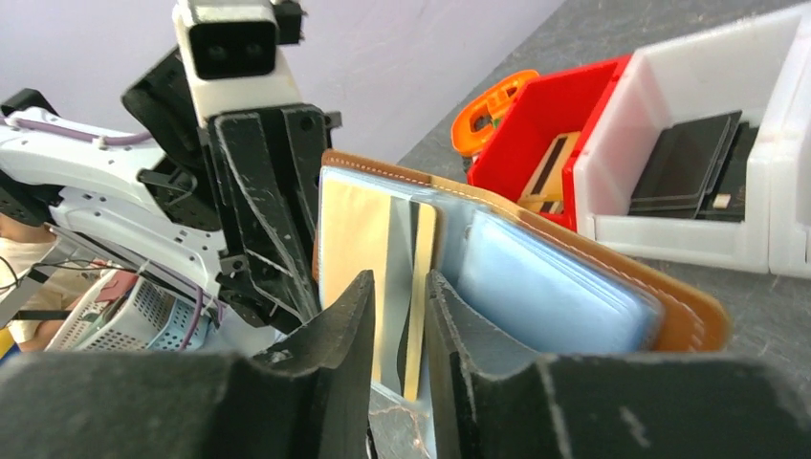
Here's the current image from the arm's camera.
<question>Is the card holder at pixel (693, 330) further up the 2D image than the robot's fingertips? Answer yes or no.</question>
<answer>No.</answer>
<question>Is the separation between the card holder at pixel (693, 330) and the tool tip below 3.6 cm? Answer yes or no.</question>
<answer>No.</answer>
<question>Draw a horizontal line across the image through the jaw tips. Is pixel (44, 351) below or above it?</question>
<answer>Below.</answer>
